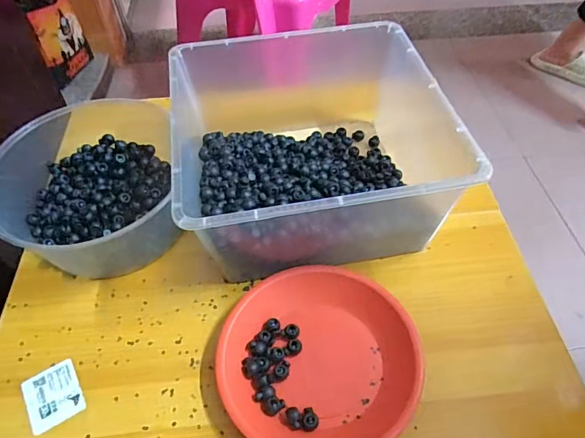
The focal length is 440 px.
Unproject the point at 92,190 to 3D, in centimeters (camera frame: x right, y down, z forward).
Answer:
(-24.5, -3.4, 55.0)

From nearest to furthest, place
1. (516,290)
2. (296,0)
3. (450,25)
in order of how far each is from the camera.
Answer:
(516,290)
(296,0)
(450,25)

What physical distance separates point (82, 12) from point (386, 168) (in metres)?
1.241

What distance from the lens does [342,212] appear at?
18.03 inches

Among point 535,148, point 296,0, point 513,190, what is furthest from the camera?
point 535,148

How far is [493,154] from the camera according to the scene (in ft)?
4.185

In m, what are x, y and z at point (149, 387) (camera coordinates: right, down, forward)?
(-0.142, 0.168, 0.443)

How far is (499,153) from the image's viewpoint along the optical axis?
126.3 cm

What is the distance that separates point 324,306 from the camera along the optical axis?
0.479 m

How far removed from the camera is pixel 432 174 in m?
0.519

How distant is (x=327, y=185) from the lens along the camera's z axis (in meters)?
0.516

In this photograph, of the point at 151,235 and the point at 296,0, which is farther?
the point at 296,0

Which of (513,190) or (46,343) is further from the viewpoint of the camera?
(513,190)

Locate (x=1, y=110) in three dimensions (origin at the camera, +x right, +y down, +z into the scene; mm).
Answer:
(-393, -146, 609)

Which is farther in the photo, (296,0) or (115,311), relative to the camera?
(296,0)

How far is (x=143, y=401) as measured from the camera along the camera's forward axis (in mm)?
433

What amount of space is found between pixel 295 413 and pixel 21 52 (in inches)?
25.22

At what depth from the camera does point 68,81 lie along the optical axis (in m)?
1.422

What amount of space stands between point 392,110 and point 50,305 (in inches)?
19.00

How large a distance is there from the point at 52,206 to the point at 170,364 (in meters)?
0.253

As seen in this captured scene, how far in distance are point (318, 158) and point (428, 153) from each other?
0.459 ft

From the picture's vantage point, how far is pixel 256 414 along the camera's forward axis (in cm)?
40.8

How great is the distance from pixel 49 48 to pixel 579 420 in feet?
4.937
